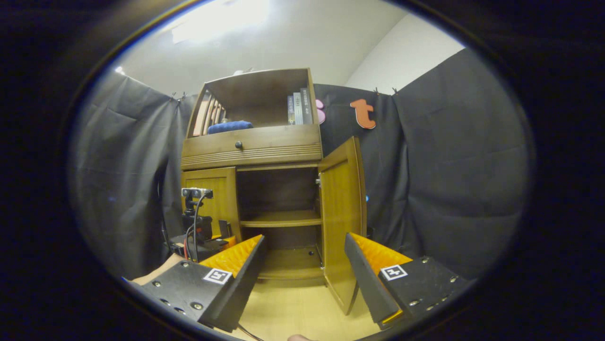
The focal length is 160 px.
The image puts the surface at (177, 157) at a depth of seven hundred seventy-three millimetres.
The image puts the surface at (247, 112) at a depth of nine hundred nine millimetres.
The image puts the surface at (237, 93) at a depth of seven hundred fifty-two millimetres.
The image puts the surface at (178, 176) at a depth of seven hundred fifty-eight millimetres.
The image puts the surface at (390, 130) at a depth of one thousand ten millimetres.
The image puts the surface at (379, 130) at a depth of one thousand thirteen millimetres.
